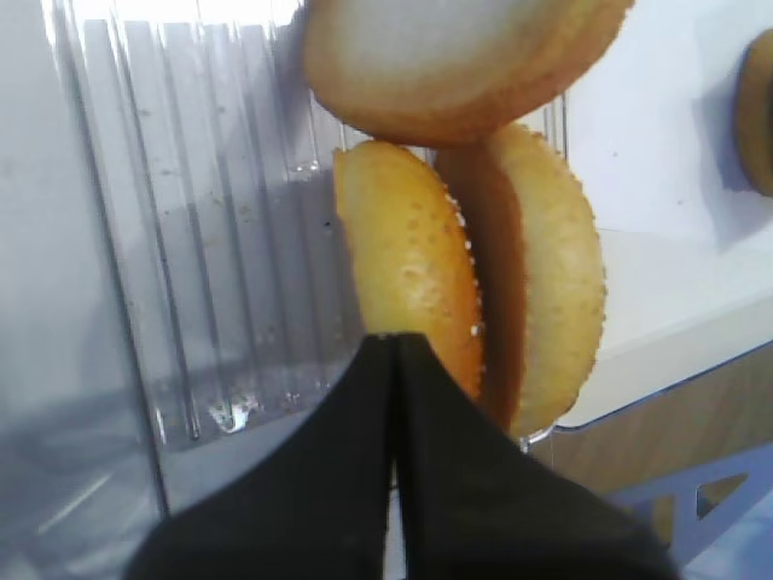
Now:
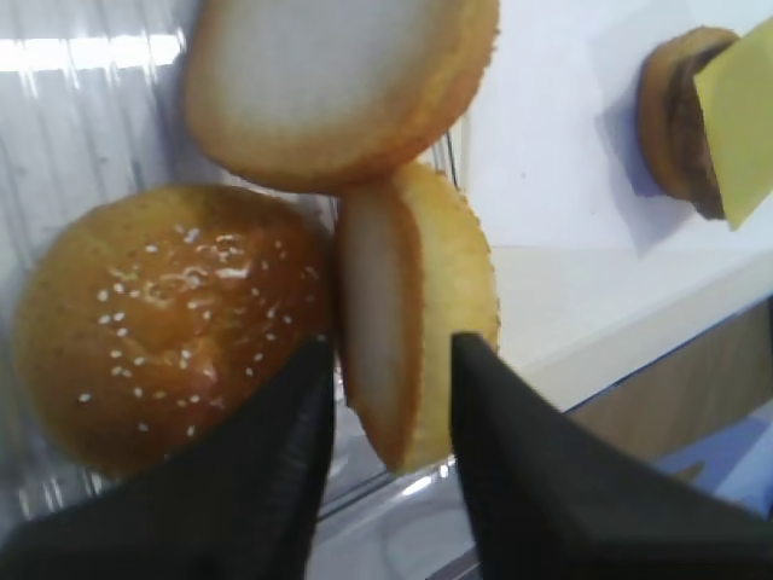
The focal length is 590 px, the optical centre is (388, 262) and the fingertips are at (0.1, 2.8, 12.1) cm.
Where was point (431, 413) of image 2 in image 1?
[537, 384]
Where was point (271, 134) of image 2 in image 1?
[388, 77]
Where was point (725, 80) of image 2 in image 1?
out of view
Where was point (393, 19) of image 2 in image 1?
out of view
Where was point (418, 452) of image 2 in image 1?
[522, 421]
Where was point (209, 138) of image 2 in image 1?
[326, 83]
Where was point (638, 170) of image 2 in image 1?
[729, 163]
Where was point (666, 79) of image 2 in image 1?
[769, 69]
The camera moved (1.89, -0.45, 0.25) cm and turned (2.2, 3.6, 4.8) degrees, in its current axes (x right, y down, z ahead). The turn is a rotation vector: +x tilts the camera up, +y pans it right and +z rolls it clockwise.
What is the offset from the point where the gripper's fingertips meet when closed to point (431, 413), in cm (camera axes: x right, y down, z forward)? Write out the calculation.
In image 1: (537, 384)
Lens distortion: small
With the camera's turn undone = (537, 384) rotated by (-2.2, -3.6, -4.8) degrees = (510, 395)
Shift in x = 510 - 431 = 79 px
Pixels from centre = 510 - 388 = 122 px
Depth = (focal length * move right - pixels from centre * move ahead) / shift = (590 * 1.89 - 122 * 0.25) / 79 = (1115.1 - 30.5) / 79 = 1084.6 / 79 = 13.7 cm
Right of the camera = (x - centre x) * depth / focal length = (431 - 388) * 13.7 / 590 = 1.0 cm
Down from the camera = (y - centre y) * depth / focal length = (413 - 262) * 13.7 / 590 = 3.5 cm
From the fingertips = (right, down, depth) - fingertips = (1.0, 3.5, 13.7) - (0.1, 2.8, 12.1) = (0.9, 0.7, 1.6) cm
If I closed now, would that point be between the fingertips? maybe
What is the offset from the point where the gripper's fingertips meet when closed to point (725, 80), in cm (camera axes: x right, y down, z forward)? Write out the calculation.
In image 1: out of view, so can't triangulate
Estimated depth ~ 28.6 cm
Right of the camera ~ 16.2 cm
Down from the camera ~ -8.7 cm
From the fingertips = (right, down, depth) - fingertips = (16.2, -8.7, 28.6) - (0.1, 2.8, 12.1) = (16.1, -11.5, 16.5) cm
If I closed now, would that point be between the fingertips? no
